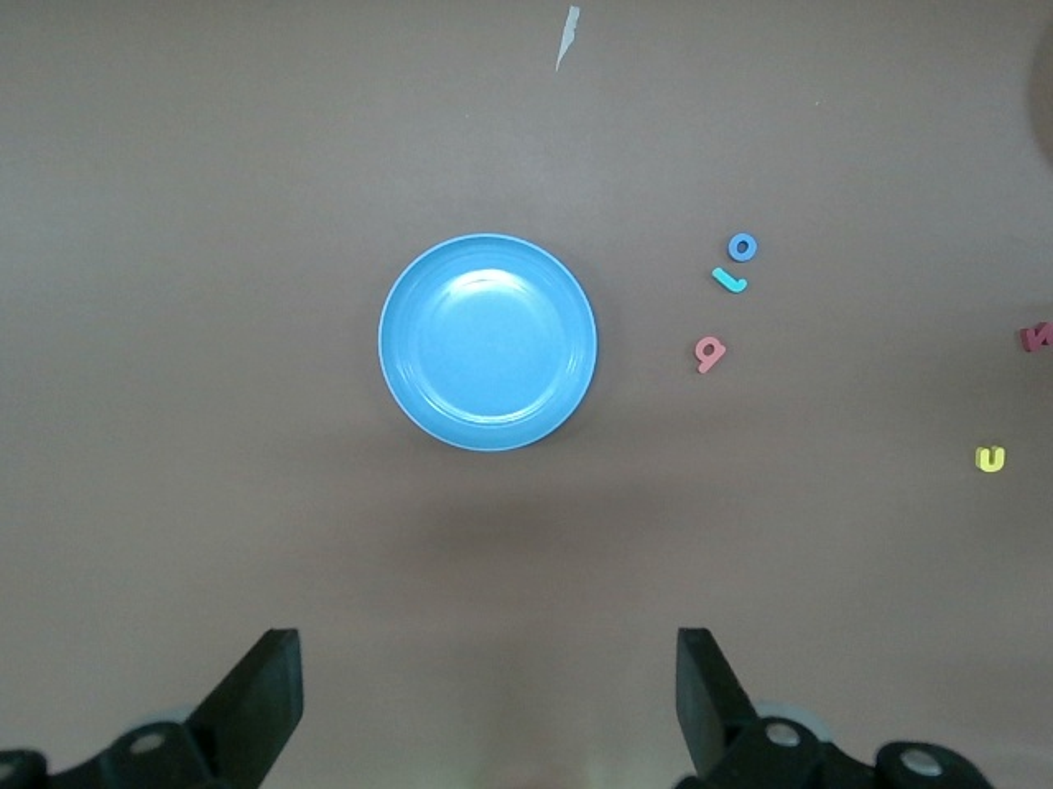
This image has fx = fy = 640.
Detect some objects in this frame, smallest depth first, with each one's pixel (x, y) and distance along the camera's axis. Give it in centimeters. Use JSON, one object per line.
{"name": "blue plate", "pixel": [487, 342], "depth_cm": 59.7}
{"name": "red letter", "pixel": [709, 350], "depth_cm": 60.0}
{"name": "yellow letter u", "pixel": [992, 459], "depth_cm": 61.9}

